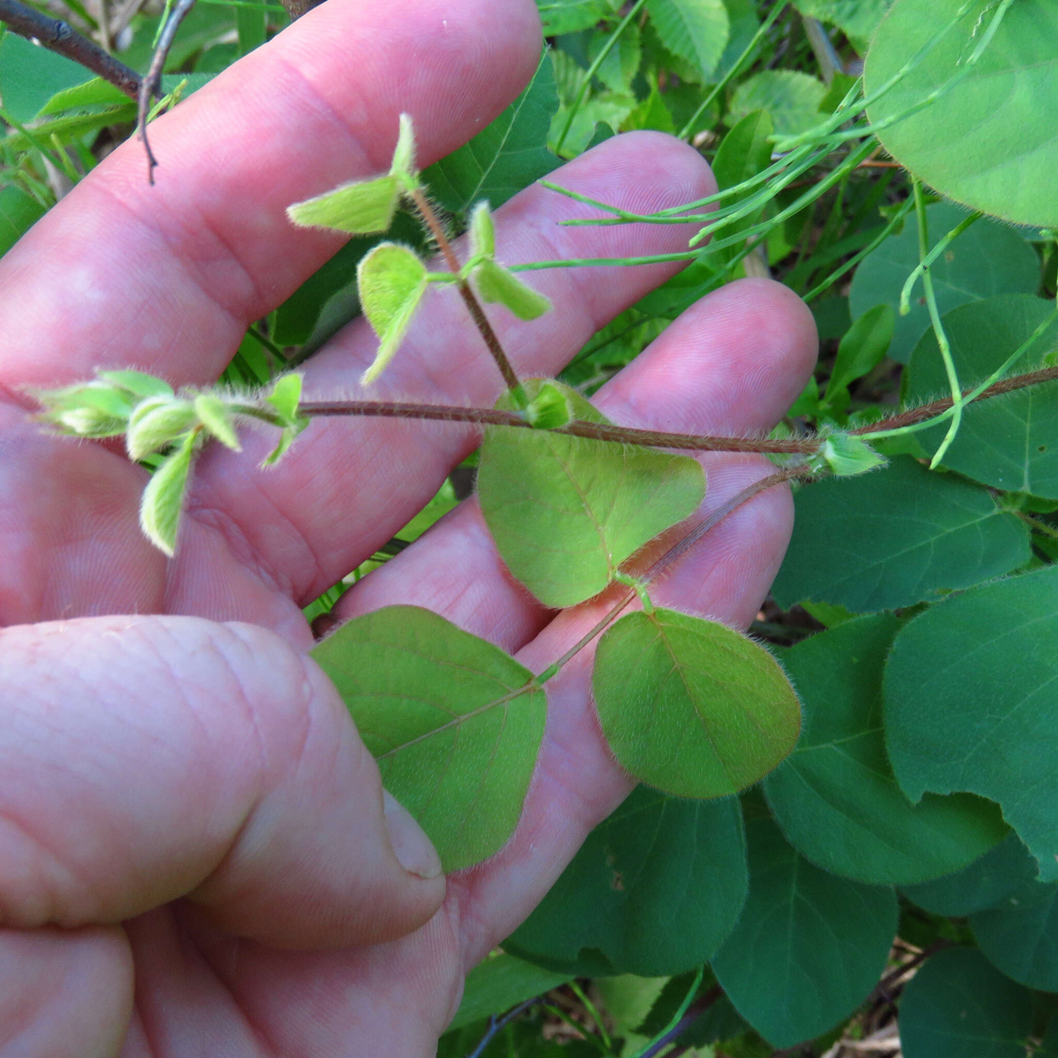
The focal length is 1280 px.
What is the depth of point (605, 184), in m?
0.210
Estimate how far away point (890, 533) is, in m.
0.206
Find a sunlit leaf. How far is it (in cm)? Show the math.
Location: (441, 722)
Opposite edges: (371, 612), (509, 837)
Span in pixels = sqrt((509 - 371)^2 + (837 - 612)^2) = 264 px
True span ≈ 3.7 cm
Depth = focal length * true span / span in pixels = 1280 * 3.7 / 264 = 17.9 cm
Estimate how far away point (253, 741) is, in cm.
15.2
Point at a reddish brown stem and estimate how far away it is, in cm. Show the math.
Location: (469, 297)
Opposite edges: (416, 189), (524, 405)
Span in pixels = sqrt((524 - 416)^2 + (405 - 189)^2) = 241 px
True span ≈ 3.1 cm
Depth = focal length * true span / span in pixels = 1280 * 3.1 / 241 = 16.5 cm
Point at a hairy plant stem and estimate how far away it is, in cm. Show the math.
Location: (569, 430)
Opposite edges: (302, 404), (814, 451)
Span in pixels = sqrt((814 - 302)^2 + (451 - 404)^2) = 514 px
True span ≈ 7.4 cm
Depth = focal length * true span / span in pixels = 1280 * 7.4 / 514 = 18.4 cm
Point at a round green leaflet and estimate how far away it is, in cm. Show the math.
Location: (859, 773)
Opposite edges: (804, 641), (912, 880)
Span in pixels = sqrt((912 - 804)^2 + (880 - 641)^2) = 262 px
True span ≈ 4.1 cm
Depth = focal length * true span / span in pixels = 1280 * 4.1 / 262 = 20.0 cm
